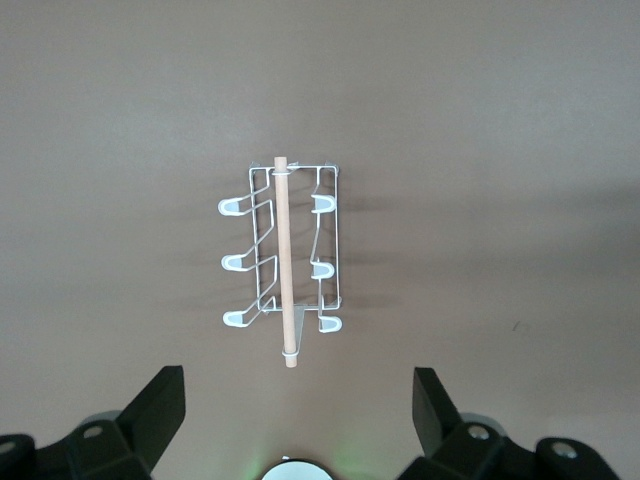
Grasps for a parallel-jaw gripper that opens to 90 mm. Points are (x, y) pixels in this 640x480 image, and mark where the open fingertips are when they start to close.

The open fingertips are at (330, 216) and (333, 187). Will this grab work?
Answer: Yes

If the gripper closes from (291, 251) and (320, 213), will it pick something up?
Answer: No

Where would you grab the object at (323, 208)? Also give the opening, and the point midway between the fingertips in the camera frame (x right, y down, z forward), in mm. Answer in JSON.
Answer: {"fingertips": [[323, 183], [325, 217]], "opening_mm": 41, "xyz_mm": [2, -52, 469]}

